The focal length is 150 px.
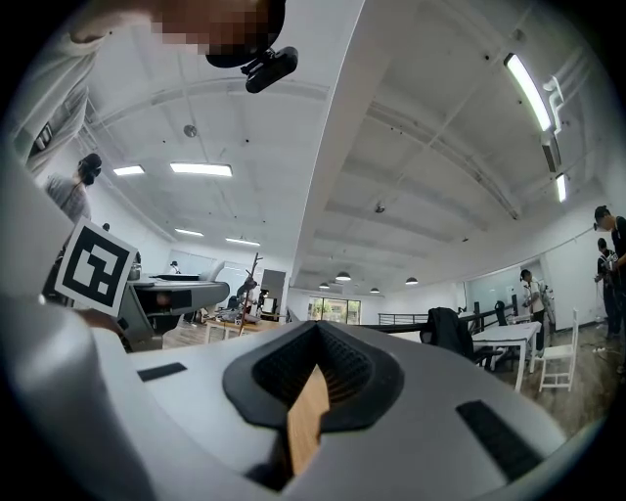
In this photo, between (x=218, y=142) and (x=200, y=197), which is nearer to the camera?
(x=218, y=142)

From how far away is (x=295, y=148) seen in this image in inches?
93.27

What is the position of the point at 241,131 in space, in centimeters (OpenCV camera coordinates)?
(-131.3, -206.9, 202.9)

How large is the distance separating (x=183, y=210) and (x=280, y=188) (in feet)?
14.450

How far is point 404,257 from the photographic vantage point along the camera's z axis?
6.022m

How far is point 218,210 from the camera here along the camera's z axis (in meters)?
4.470

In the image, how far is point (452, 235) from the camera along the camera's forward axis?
162.82 inches

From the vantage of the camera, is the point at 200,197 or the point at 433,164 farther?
the point at 200,197

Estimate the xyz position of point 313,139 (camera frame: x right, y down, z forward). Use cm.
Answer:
(-4.1, -187.3, 218.2)

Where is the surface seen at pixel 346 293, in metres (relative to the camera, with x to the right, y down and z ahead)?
(1.502, 2.134, 6.957)

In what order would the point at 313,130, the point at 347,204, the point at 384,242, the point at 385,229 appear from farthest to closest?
the point at 384,242 > the point at 385,229 > the point at 347,204 > the point at 313,130

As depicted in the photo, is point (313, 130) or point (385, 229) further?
point (385, 229)

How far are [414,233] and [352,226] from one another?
2.148 m

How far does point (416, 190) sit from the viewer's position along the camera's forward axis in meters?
2.798

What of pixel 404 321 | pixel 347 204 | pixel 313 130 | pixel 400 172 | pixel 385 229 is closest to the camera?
pixel 313 130

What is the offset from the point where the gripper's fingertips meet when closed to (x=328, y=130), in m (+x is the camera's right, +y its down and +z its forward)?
(0.084, -0.800, 0.676)

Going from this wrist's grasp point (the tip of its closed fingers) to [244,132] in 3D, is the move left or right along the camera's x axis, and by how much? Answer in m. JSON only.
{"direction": "left", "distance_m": 1.255}

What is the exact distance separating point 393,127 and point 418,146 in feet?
2.314

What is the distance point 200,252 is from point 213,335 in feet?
12.491

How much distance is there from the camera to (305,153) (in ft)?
8.072

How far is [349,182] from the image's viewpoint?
9.833ft

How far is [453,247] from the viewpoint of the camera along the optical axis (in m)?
4.570

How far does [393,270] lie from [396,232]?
359.2 cm

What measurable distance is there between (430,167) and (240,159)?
12.523ft

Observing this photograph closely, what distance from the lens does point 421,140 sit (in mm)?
1605

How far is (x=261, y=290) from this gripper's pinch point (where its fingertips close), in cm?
590.3

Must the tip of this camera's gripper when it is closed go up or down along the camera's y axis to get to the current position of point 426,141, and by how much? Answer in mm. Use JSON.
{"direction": "up", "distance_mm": 1648}
